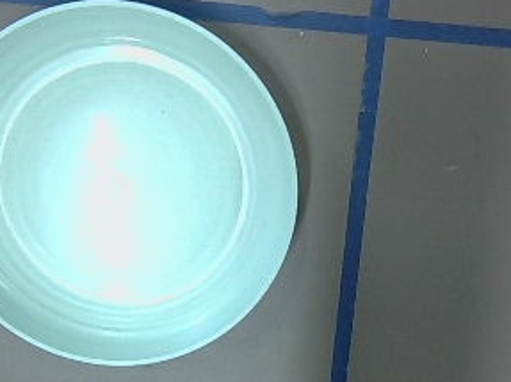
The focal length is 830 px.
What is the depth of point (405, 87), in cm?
46.0
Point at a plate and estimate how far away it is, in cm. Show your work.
Pixel: (114, 178)
Edges: (112, 2), (112, 363)
Apparent size = 363 - 2 = 361 px
True size: about 19.6 cm
Distance = focal length * true size / apparent size = 830 * 19.6 / 361 = 45.1 cm
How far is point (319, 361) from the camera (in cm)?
50.0
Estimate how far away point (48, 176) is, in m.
0.460
